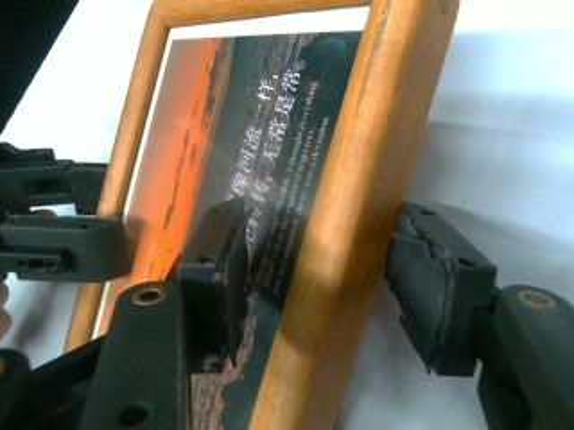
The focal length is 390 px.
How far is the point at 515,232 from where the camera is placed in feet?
0.366

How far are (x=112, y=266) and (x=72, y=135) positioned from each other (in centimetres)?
22.4

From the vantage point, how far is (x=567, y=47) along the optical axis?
12.2 cm

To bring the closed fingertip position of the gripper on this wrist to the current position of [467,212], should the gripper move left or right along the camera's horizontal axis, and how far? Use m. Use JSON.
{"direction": "right", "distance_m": 0.049}

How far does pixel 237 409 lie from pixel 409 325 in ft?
0.161

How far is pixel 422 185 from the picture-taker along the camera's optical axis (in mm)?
132

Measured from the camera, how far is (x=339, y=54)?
0.323 feet

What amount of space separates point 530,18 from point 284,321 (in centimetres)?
13.2

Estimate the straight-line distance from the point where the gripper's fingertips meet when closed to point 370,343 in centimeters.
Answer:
4.0

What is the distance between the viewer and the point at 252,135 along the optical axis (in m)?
0.116

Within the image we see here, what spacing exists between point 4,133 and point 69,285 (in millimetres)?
292

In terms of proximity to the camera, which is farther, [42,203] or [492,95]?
[42,203]

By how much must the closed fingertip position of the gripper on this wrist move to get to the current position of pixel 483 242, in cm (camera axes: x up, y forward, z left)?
(-0.2, 0.3, -5.1)

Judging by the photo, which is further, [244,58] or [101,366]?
[244,58]

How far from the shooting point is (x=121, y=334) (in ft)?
0.191

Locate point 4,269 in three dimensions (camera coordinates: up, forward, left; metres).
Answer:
(-0.019, 0.133, 0.098)

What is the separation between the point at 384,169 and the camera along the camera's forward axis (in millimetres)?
77

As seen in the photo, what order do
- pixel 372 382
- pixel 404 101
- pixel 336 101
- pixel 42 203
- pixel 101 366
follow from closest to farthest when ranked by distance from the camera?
pixel 101 366 < pixel 404 101 < pixel 336 101 < pixel 372 382 < pixel 42 203

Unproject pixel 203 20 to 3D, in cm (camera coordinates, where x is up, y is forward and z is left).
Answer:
(6.9, 13.8, 3.0)

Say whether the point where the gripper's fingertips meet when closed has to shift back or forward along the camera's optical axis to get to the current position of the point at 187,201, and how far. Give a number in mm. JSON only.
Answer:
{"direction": "forward", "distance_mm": 20}

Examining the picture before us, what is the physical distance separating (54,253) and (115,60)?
24.7cm

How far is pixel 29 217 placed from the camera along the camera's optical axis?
13.4 centimetres

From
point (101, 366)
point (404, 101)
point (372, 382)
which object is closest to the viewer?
point (101, 366)

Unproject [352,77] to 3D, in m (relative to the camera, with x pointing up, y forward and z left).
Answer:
(0.027, 0.078, -0.013)

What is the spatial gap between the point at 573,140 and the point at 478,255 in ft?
0.227

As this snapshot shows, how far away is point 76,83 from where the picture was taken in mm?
354

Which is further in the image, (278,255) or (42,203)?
(42,203)
